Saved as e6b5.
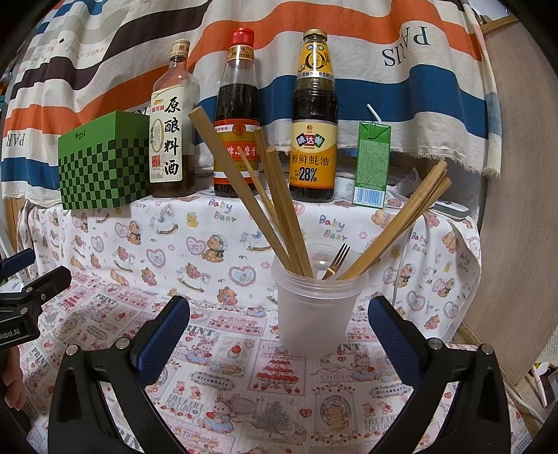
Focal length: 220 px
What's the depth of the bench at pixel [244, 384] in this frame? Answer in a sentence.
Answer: It's roughly 6.6 inches from the lens.
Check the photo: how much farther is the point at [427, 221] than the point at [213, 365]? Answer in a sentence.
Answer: It's 2.0 inches deeper.
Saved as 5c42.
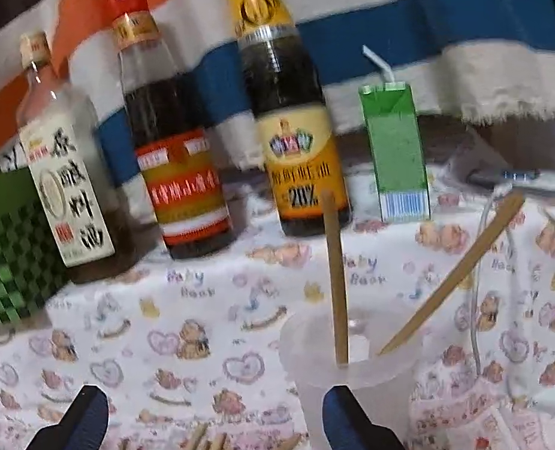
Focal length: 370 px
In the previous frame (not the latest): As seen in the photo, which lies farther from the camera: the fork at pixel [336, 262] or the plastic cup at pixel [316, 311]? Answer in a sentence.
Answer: The fork is further.
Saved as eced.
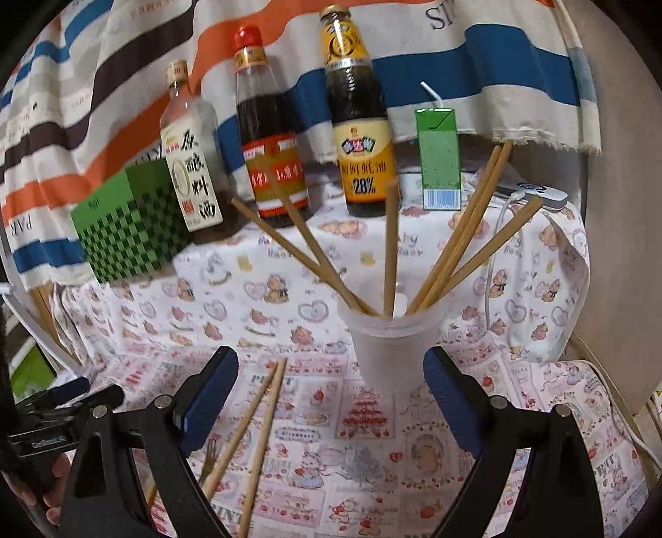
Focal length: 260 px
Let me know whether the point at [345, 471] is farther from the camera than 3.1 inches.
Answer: yes
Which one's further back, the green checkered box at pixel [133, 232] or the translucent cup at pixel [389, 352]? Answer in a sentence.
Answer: The green checkered box is deeper.
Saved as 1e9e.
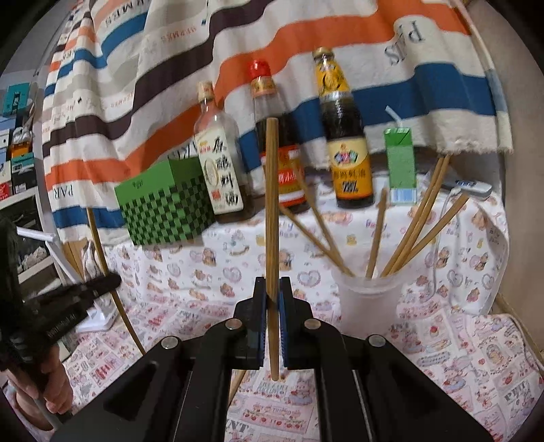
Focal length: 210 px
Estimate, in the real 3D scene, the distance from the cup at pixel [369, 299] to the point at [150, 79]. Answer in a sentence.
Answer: It's about 20.3 inches.
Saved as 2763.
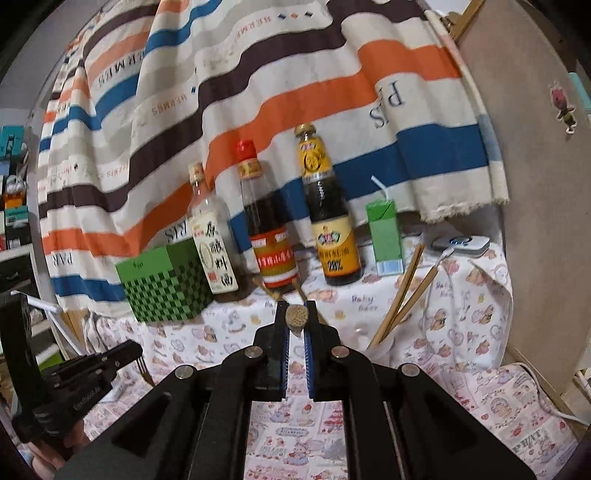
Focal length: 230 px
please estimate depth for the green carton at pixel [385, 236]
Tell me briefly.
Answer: 11.9 inches.
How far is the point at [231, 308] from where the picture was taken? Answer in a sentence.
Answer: I'd say 14.1 inches.
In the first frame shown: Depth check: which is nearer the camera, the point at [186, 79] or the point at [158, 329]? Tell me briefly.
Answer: Closer: the point at [158, 329]
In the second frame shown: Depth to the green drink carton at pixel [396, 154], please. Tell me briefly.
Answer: Approximately 10.7 inches.
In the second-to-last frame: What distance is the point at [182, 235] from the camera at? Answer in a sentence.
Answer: I'd estimate 12.8 inches.
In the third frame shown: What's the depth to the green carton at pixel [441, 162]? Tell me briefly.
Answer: 8.4 inches from the camera.
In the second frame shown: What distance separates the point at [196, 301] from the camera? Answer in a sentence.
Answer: I'd estimate 11.1 inches.
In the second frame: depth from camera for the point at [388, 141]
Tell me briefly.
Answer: Maybe 10.6 inches.
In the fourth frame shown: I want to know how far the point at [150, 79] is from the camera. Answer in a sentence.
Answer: Its depth is about 11.0 inches.
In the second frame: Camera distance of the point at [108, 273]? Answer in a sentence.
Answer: The depth is 12.1 inches.
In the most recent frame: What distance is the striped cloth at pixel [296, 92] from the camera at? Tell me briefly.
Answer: Estimated at 11.9 inches.
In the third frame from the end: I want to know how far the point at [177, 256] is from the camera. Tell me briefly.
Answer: Roughly 11.1 inches.
